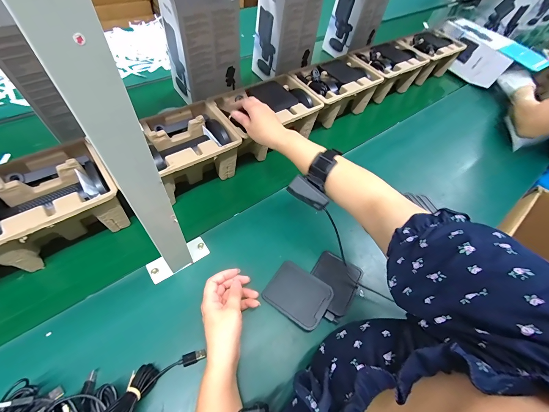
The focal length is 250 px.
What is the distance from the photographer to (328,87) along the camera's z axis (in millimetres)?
640

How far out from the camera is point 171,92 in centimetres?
73.0

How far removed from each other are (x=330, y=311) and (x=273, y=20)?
0.71 m

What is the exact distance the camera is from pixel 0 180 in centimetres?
38.2

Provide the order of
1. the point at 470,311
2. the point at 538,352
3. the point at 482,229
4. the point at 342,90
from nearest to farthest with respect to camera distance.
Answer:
the point at 538,352 < the point at 470,311 < the point at 482,229 < the point at 342,90

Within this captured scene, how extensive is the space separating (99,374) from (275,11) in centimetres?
81.1

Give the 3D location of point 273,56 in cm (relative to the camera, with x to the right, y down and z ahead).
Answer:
(-0.2, -42.6, 72.2)

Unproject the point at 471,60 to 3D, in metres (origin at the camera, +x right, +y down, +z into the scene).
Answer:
(0.706, -0.520, 0.910)

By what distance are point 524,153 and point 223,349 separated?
952 millimetres

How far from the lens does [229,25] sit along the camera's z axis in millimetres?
582

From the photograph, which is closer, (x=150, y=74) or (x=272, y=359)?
(x=272, y=359)

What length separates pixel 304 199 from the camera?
0.43 metres

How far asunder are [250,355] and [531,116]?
0.99 metres

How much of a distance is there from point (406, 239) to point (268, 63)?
670mm

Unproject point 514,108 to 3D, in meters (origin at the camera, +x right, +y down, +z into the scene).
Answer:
(0.737, -0.299, 0.782)

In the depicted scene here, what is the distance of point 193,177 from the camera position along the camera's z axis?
531mm

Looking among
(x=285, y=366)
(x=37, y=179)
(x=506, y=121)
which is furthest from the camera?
(x=506, y=121)

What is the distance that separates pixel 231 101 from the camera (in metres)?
0.56

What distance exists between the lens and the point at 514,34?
1450 millimetres

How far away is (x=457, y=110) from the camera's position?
806mm

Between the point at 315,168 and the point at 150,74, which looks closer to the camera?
the point at 315,168

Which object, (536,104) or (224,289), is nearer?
(224,289)

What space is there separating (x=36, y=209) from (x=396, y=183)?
0.72 m
